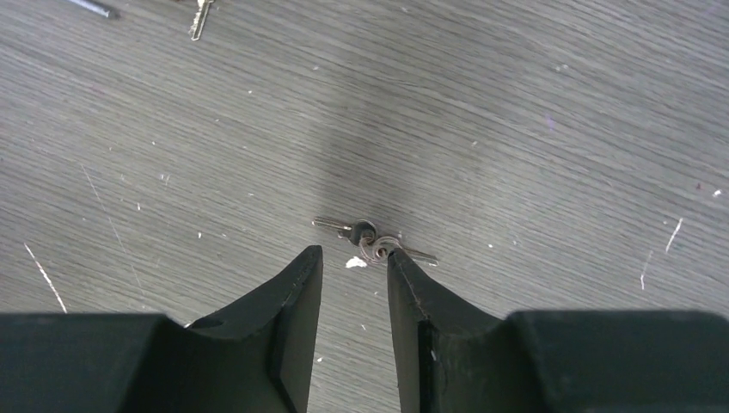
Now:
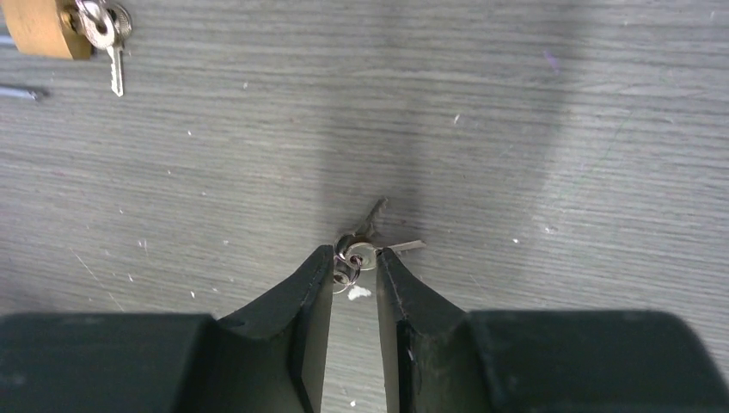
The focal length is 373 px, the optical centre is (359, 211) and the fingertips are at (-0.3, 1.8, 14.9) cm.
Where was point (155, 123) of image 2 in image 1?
[219, 74]
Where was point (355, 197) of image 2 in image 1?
[380, 184]
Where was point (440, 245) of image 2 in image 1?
[433, 237]
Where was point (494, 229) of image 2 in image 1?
[478, 233]
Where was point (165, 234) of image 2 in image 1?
[192, 174]
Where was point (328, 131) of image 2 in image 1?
[374, 125]
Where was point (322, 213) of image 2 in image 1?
[347, 190]
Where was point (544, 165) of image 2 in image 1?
[525, 194]
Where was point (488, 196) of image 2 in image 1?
[480, 207]
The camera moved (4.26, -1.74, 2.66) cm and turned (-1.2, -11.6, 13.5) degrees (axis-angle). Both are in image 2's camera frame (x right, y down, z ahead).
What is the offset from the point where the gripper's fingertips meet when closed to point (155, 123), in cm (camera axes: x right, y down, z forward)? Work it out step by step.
Match in image 1: (219, 74)
Lens distortion: small
Corrected for the turn = (219, 74) rotated by (1.2, 11.6, -13.5) degrees = (272, 100)
Shift in x = 272 − 155 = 117 px
Pixels from centre = 272 − 359 = -87 px
Depth = (focal length × move right − pixels from centre × move ahead) ÷ shift = (373 × 4.26 − (-87) × 2.66) ÷ 117 = (1588.98 − (-231.42)) ÷ 117 = 1820.4 ÷ 117 = 15.6 cm
Right of the camera ≈ -8.7 cm
Down from the camera ≈ -3.7 cm
Offset = (right, down, depth) − fingertips = (-8.7, -3.7, 15.6) − (-0.3, 1.8, 14.9) = (-8.4, -5.5, 0.7) cm
Between the fingers? no
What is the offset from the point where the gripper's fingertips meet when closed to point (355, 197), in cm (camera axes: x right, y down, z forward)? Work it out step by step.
Match in image 1: (380, 184)
Lens distortion: small
Corrected for the turn = (380, 184) rotated by (1.2, 11.6, -13.5) degrees = (449, 162)
Shift in x = 449 − 355 = 94 px
Pixels from centre = 449 − 359 = 90 px
Depth = (focal length × move right − pixels from centre × move ahead) ÷ shift = (373 × 4.26 − 90 × 2.66) ÷ 94 = (1588.98 − 239.4) ÷ 94 = 1349.58 ÷ 94 = 14.4 cm
Right of the camera = (x − centre x) × depth ÷ focal length = (355 − 359) × 14.4 ÷ 373 = -0.2 cm
Down from the camera = (y − centre y) × depth ÷ focal length = (197 − 211) × 14.4 ÷ 373 = -0.5 cm
Offset = (right, down, depth) − fingertips = (-0.2, -0.5, 14.4) − (-0.3, 1.8, 14.9) = (0.1, -2.3, -0.5) cm
Between the fingers? no
